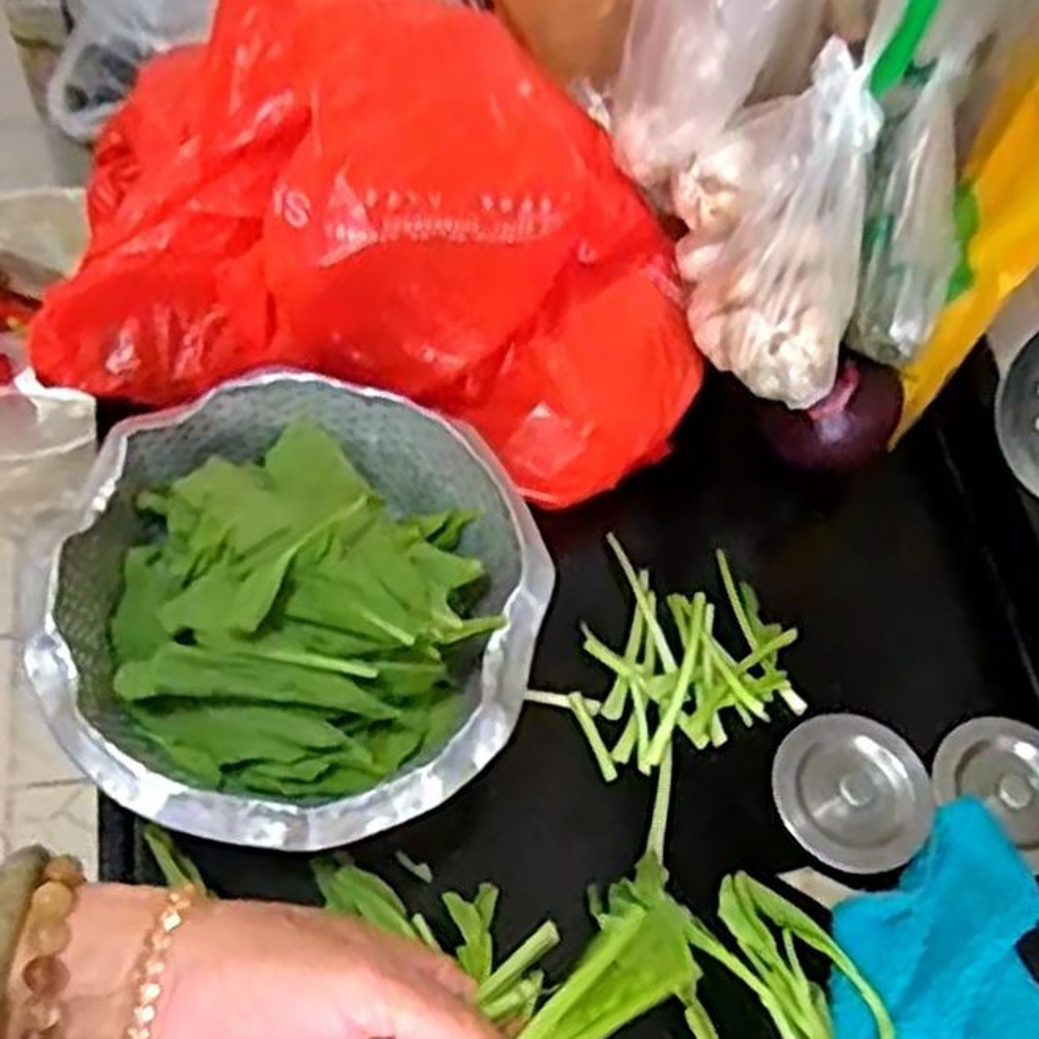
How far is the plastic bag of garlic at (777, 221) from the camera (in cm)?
58.4
